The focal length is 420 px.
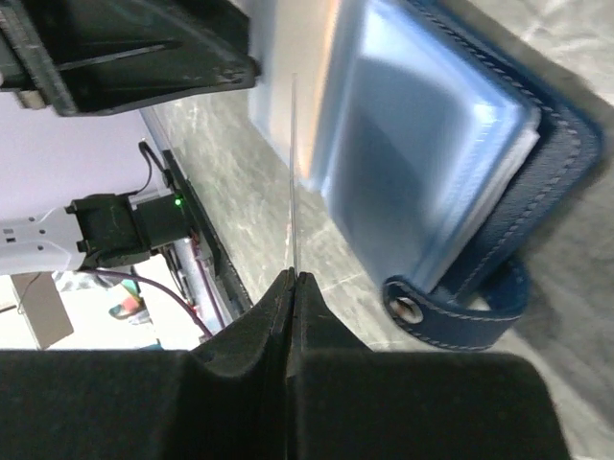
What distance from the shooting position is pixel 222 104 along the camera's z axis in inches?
12.17

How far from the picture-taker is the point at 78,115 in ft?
0.596

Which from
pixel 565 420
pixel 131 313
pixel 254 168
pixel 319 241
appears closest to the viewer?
pixel 565 420

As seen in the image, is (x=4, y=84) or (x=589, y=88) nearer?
(x=589, y=88)

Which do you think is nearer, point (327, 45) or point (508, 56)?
point (508, 56)

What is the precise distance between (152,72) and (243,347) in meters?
0.148

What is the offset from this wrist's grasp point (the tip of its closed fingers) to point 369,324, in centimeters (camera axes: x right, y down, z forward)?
(3.5, 3.0, 6.0)

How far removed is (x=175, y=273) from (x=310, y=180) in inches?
34.46

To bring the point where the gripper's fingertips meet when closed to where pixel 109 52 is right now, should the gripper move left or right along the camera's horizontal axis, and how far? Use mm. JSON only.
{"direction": "left", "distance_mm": 77}

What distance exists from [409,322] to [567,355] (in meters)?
0.042

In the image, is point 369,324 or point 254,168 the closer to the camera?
point 369,324

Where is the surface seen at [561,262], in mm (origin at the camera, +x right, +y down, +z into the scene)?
(64, 8, 103)

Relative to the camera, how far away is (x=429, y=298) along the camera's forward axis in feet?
0.360

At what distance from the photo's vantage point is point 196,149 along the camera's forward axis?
17.45 inches

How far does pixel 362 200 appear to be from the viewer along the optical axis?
0.155 m

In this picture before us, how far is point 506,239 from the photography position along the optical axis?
0.109m

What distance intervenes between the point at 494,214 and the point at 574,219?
1.9 centimetres

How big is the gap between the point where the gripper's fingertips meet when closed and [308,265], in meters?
0.110

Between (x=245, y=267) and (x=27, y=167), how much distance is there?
1.776 feet

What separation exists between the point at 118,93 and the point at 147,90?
13 millimetres

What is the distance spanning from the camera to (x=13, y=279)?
0.932m

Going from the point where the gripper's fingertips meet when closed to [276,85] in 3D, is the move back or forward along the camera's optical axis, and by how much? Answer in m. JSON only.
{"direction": "forward", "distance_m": 0.034}

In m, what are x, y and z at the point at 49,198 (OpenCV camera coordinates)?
(-0.494, -0.060, 0.799)

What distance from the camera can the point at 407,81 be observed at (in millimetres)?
115

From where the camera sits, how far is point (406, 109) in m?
0.119

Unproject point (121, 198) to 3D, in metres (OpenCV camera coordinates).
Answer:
(-0.231, -0.039, 0.519)

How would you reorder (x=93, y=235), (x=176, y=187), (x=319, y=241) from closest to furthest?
(x=319, y=241) → (x=93, y=235) → (x=176, y=187)
